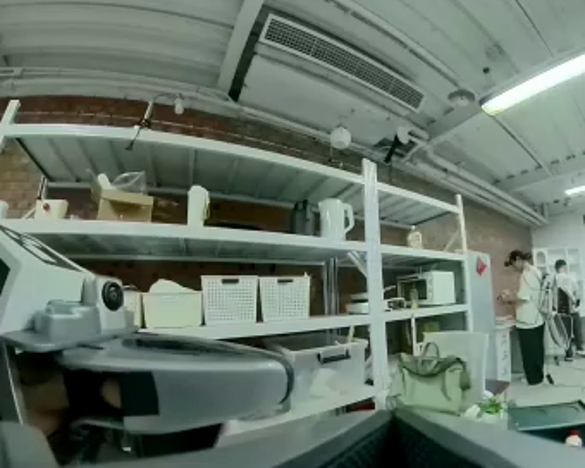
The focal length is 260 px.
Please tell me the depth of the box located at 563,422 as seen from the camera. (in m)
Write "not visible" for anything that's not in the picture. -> approx. 0.30 metres
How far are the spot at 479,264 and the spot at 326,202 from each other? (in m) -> approx. 1.52 metres
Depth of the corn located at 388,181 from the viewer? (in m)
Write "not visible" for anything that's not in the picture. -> not visible
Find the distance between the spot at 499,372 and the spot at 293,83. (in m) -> approx. 3.16 metres
